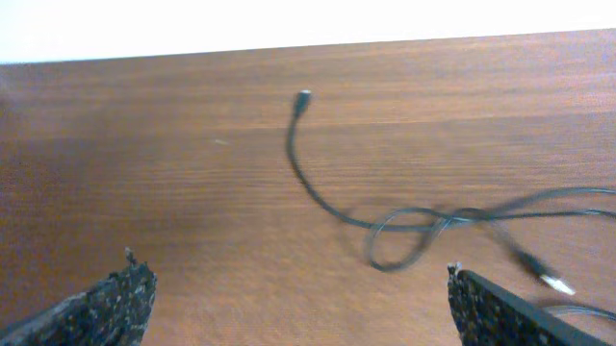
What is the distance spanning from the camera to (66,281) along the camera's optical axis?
0.264 m

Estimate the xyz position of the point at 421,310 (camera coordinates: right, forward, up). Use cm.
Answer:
(8.4, 23.2, -10.3)

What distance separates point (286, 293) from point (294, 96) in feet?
0.723

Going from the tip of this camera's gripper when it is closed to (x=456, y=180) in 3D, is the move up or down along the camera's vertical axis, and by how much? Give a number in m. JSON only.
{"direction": "up", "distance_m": 0.028}

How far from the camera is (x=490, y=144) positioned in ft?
1.017

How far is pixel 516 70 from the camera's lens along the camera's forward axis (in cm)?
36.5

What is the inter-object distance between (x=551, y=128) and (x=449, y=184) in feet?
0.439

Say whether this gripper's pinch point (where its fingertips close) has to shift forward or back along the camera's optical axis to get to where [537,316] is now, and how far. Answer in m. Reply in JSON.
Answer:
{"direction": "back", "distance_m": 0.028}

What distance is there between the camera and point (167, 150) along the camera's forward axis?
33.5cm

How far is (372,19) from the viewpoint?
392 mm

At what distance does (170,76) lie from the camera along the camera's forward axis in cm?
40.2

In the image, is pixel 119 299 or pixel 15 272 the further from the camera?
pixel 15 272

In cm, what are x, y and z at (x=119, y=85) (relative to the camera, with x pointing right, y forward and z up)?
(-24.4, 40.1, 11.5)

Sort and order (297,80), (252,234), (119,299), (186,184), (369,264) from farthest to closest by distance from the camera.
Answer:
(297,80) > (186,184) > (252,234) > (369,264) > (119,299)

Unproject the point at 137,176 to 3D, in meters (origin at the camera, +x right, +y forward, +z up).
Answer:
(-0.176, 0.319, -0.003)

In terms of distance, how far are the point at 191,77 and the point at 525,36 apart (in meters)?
0.433

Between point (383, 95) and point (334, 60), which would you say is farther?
point (334, 60)

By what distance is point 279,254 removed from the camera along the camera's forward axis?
0.866ft

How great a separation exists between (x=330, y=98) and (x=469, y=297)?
298 mm

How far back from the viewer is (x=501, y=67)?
369 millimetres

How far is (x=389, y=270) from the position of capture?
25.0cm

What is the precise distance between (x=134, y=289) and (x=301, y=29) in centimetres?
38.9

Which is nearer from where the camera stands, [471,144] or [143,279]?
[143,279]

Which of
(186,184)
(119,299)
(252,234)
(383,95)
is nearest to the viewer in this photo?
(119,299)

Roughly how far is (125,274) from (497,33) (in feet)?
1.590

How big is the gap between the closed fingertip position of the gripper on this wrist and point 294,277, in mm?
166

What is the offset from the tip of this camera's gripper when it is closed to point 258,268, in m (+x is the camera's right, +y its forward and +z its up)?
(-0.041, 0.163, -0.045)
